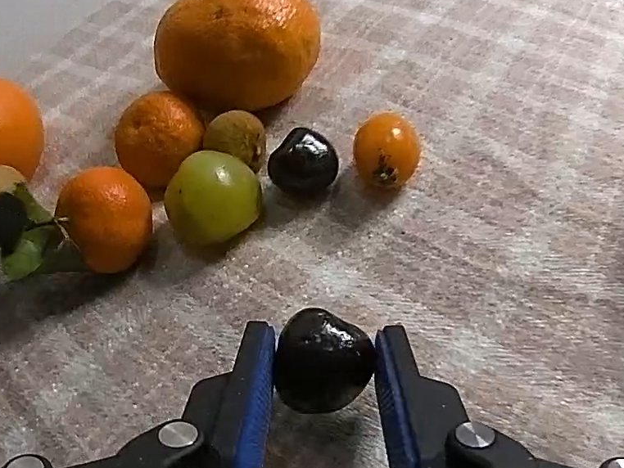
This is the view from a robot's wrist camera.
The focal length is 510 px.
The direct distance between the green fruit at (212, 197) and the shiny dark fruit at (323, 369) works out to 7.1 centimetres.
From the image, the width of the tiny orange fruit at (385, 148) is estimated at 2.3 centimetres.
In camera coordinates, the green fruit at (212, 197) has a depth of 15.8 centimetres.
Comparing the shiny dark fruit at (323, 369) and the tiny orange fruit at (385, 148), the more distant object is the tiny orange fruit.
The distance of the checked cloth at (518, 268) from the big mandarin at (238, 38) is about 13.0 centimetres.
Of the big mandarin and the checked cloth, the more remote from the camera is the big mandarin.
